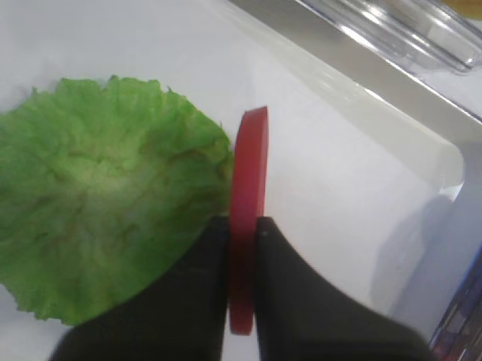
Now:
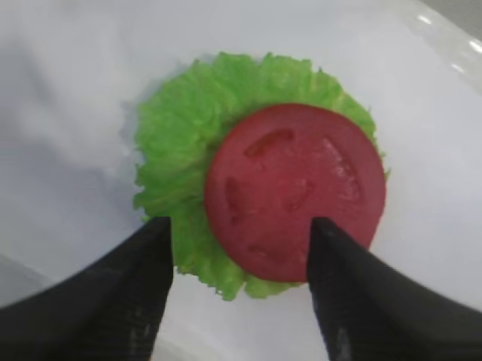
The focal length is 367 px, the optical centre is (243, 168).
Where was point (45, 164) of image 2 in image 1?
out of view
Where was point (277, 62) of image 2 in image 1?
[123, 85]
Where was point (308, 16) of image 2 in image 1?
[161, 39]
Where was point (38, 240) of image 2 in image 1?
out of view
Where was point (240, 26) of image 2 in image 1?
[90, 52]
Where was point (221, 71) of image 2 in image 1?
[63, 98]
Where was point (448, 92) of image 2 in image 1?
[307, 103]
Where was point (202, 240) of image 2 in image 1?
[63, 280]
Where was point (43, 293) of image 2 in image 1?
on the gripper
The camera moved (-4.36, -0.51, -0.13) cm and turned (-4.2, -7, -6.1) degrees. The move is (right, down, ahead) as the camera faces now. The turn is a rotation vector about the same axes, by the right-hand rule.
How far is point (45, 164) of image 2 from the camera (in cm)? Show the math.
In image 1: out of view, so can't triangulate
Depth ~ 19.0 cm
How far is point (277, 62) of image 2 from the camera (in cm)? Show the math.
In image 1: (123, 85)
Lens distortion: small
Corrected for the turn = (123, 85) rotated by (4.2, 7, 6.1) degrees = (180, 49)
Shift in x = 180 - 277 = -97 px
Pixels from centre = 180 - 243 = -63 px
Depth = (focal length * move right - pixels from centre * move ahead) / shift = (367 * (-4.36) - (-63) * (-0.13)) / (-97) = (-1600.12 - 8.19) / (-97) = -1608.31 / (-97) = 16.6 cm
